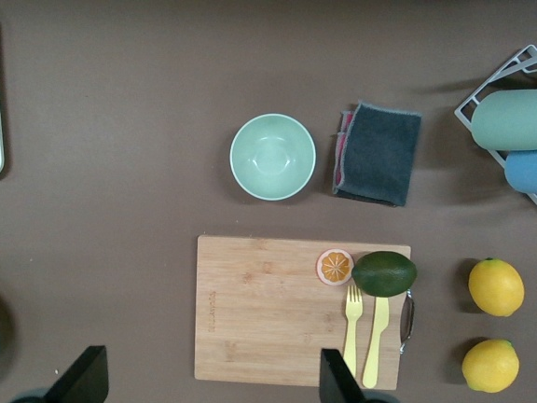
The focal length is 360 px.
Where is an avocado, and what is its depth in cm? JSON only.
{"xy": [385, 274], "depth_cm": 49.9}
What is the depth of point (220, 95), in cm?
55.3
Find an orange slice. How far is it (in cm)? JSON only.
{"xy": [334, 267], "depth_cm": 55.6}
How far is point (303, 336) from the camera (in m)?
0.576
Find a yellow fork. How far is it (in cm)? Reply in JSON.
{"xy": [351, 327], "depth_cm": 56.7}
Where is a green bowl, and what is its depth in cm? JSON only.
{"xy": [271, 157], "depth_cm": 54.8}
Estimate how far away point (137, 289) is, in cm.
59.2
